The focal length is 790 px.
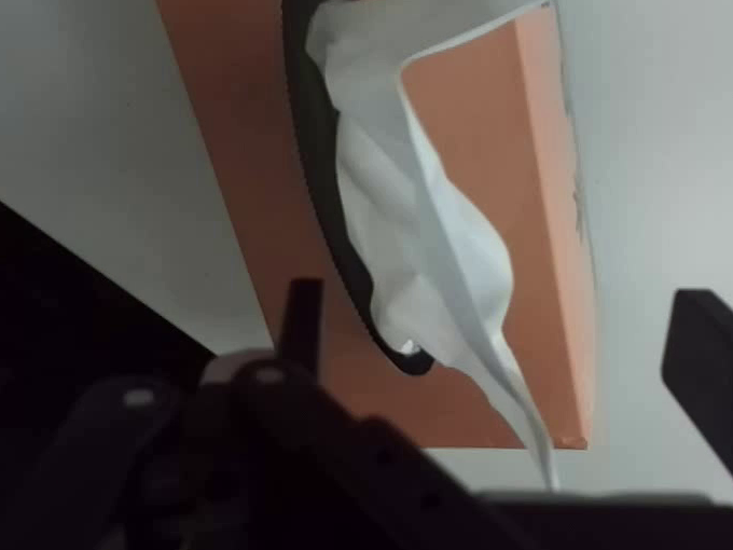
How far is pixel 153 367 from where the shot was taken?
25.50 inches

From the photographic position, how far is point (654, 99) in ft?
1.142

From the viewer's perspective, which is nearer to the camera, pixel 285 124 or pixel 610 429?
pixel 285 124

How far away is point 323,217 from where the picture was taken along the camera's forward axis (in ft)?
0.889

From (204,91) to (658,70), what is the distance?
0.650 feet

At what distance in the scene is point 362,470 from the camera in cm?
9.2

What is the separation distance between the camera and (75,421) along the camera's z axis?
0.107 meters

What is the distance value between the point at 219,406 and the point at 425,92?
0.152 meters

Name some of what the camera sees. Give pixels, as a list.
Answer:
- white tissue (417,196)

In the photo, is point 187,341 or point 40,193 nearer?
point 40,193

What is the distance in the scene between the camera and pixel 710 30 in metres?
0.327

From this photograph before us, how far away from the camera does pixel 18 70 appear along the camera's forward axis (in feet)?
1.411

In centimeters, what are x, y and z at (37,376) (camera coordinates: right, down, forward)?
(-26.5, 8.2, 63.8)

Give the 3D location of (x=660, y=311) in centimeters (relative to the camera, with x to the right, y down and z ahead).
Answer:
(14.8, 1.8, 40.2)

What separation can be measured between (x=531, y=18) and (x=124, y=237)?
11.89 inches

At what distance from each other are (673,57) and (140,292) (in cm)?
32.8

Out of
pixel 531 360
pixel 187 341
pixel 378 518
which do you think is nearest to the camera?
pixel 378 518

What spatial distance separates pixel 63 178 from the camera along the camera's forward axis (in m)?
0.460
